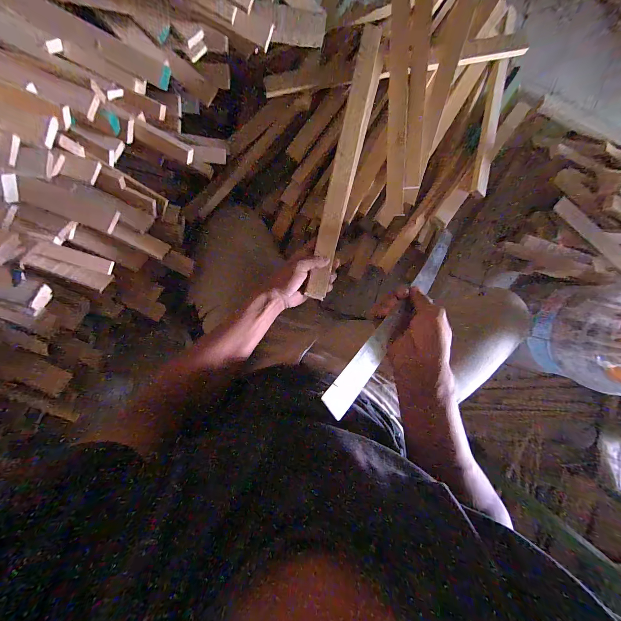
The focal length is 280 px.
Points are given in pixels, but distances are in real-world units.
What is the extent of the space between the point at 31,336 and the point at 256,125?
21.23 inches

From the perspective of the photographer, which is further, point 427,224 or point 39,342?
point 427,224

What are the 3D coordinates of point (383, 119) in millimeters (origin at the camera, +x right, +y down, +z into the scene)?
(145, -377, 544)

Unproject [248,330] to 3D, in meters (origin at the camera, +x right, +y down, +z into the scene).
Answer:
(-0.099, 0.032, 0.436)

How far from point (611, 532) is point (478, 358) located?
27.31 inches

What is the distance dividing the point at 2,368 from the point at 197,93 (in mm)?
546

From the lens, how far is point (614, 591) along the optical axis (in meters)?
0.54

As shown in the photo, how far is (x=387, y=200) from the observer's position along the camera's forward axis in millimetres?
575

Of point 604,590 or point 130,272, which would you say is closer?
point 130,272

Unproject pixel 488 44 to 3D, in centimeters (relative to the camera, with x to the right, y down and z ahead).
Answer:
(37.3, -55.8, 57.8)

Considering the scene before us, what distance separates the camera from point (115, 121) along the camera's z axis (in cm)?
41.2

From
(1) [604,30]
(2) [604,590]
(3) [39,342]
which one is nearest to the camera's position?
(3) [39,342]

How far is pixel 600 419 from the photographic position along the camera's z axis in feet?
2.91

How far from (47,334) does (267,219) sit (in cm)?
43.8

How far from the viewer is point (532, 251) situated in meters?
0.69

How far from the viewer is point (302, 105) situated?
1.844ft

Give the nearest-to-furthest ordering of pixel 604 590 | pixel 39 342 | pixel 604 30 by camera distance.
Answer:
pixel 39 342 → pixel 604 590 → pixel 604 30

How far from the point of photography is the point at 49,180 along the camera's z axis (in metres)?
0.36

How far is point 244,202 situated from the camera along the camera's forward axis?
60.2 cm

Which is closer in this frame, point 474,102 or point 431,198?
point 431,198

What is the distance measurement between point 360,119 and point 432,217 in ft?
0.85

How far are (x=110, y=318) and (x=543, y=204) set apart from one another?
974 mm

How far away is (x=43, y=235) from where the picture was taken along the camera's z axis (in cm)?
36.3
